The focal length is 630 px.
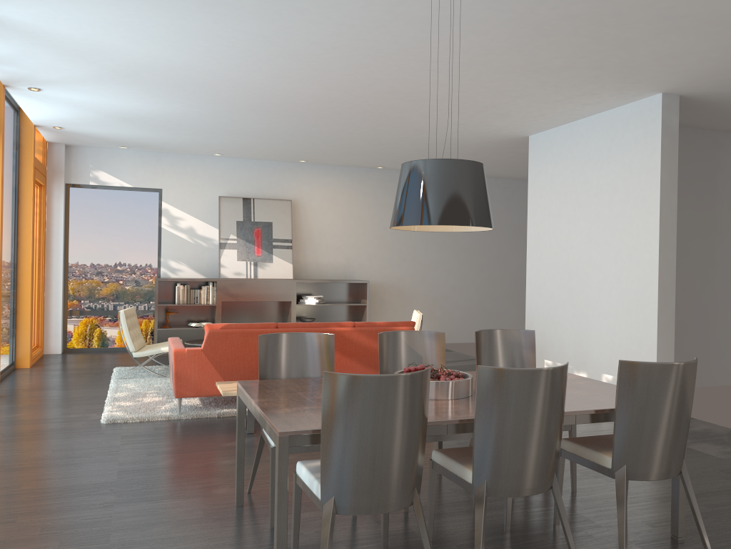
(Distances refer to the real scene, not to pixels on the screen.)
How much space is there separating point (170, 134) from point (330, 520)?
7217 millimetres

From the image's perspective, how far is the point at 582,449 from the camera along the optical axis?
10.7 ft

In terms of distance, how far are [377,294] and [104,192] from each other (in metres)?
4.83

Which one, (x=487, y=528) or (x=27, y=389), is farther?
(x=27, y=389)

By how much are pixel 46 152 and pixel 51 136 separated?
42 cm

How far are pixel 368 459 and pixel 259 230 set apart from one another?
819 cm

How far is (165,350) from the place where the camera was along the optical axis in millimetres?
7431

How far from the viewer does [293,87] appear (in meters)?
6.26

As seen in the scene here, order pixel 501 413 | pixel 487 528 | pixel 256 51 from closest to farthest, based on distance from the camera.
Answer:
pixel 501 413
pixel 487 528
pixel 256 51

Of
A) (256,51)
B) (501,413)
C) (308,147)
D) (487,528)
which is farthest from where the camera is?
(308,147)

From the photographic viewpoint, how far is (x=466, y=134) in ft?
27.1

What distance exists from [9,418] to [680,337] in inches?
286

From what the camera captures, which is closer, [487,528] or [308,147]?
[487,528]

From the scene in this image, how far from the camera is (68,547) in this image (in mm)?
3071

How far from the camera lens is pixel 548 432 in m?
2.79

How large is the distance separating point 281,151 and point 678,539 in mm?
7839

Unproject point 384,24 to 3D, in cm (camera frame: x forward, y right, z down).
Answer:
(460, 14, -177)

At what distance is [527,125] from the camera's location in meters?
7.70

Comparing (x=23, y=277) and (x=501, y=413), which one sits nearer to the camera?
(x=501, y=413)

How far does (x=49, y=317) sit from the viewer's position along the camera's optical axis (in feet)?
31.0

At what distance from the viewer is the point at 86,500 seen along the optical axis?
3675 mm

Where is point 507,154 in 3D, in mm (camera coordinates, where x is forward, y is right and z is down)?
(9622, 2165, -1744)

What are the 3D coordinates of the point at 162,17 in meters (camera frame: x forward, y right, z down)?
(4.54, -1.46, -1.80)
